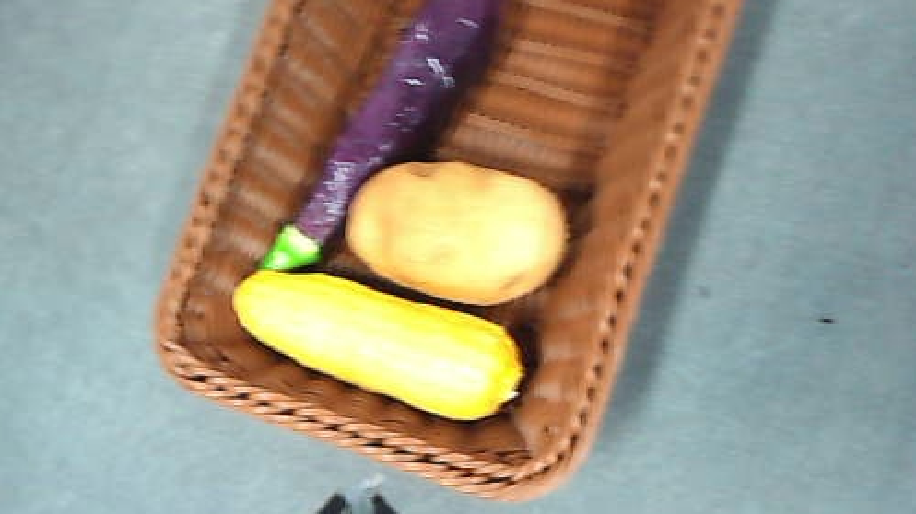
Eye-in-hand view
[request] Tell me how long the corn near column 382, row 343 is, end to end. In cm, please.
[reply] About 13.2 centimeters, I think.
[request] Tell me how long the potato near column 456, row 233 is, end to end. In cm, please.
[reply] About 9.3 centimeters, I think.
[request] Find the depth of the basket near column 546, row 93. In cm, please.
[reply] The camera is 40.5 centimeters from the basket near column 546, row 93.
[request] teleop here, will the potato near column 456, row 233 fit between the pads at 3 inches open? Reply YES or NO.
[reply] YES
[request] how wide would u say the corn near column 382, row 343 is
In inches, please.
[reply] I'd estimate 1.7 inches.
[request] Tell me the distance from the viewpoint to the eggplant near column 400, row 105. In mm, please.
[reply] Estimated at 369 millimeters.
